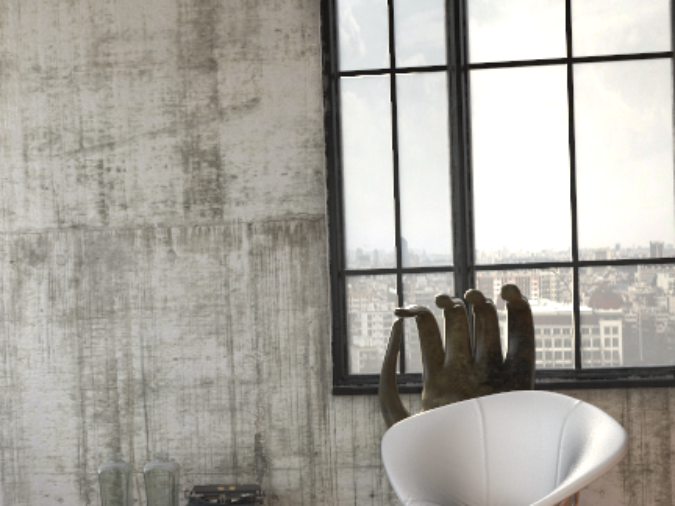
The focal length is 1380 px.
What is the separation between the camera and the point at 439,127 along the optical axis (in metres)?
7.34

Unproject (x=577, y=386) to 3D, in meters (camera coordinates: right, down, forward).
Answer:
(1.20, 0.68, 7.15)

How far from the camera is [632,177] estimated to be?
288 inches

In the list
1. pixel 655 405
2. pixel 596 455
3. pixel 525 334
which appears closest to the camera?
pixel 596 455

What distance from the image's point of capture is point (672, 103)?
7313mm

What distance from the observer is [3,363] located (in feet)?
23.8

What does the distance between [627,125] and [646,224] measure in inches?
20.0

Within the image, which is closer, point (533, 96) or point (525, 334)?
point (525, 334)

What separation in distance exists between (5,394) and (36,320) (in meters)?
0.43

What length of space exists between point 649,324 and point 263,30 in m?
2.48

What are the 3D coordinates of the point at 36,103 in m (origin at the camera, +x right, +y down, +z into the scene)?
(-1.60, -0.80, 7.28)

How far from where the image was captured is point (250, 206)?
7252 mm

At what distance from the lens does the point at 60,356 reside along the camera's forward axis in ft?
23.8

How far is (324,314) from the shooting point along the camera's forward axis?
7.23 metres

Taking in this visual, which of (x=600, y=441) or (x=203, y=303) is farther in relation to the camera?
(x=203, y=303)

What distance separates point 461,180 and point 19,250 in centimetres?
235

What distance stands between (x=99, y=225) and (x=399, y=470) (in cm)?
235

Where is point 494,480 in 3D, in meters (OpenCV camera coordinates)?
(0.67, 0.98, 6.03)

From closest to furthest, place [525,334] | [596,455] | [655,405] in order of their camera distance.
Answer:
[596,455], [525,334], [655,405]

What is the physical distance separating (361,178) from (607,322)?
4.76 feet

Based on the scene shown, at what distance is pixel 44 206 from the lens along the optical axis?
7.28 meters

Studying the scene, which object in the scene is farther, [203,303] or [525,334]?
[203,303]

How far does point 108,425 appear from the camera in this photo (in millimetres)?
7252
